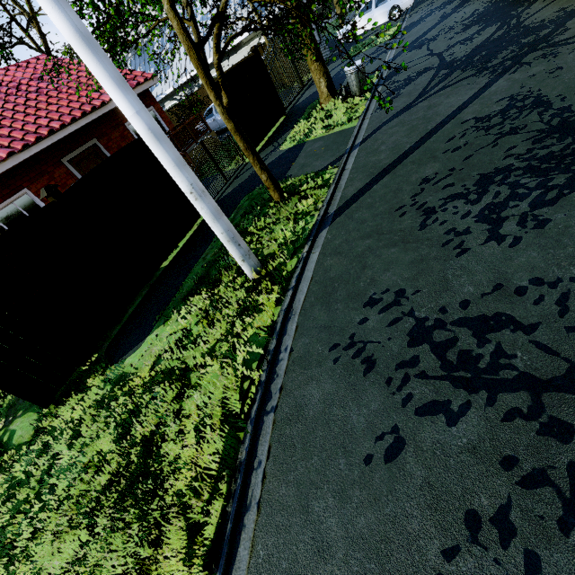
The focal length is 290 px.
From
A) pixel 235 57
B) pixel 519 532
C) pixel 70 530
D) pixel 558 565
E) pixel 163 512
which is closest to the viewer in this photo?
pixel 558 565

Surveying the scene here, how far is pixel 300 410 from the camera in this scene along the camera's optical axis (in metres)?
3.06

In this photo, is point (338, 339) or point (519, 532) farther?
point (338, 339)

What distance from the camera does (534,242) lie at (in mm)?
3096

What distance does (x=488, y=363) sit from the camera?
2520 mm

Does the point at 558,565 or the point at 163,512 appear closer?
the point at 558,565

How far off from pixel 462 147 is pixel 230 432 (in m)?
5.68

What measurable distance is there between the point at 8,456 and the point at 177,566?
14.7 feet

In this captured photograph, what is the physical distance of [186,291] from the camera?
223 inches

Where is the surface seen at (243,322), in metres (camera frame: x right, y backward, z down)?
(-0.69, -4.48, 0.55)

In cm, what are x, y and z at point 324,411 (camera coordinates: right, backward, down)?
(38, -292, 126)

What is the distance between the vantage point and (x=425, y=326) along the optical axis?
303 cm

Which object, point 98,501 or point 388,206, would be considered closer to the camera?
point 98,501

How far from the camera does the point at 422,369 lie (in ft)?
9.00

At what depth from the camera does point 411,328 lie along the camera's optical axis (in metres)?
3.09

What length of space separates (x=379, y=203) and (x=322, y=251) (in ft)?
4.31

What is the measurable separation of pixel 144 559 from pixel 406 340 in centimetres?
332

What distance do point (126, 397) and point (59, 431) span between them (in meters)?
1.30

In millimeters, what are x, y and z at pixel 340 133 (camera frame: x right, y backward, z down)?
(1524, -8195, -4392)

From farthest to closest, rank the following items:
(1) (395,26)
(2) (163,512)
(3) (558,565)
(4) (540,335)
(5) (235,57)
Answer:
(5) (235,57), (1) (395,26), (2) (163,512), (4) (540,335), (3) (558,565)

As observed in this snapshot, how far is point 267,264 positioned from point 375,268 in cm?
192

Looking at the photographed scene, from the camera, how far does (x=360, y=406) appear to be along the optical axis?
9.13 feet

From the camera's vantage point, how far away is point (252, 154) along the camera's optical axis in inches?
234
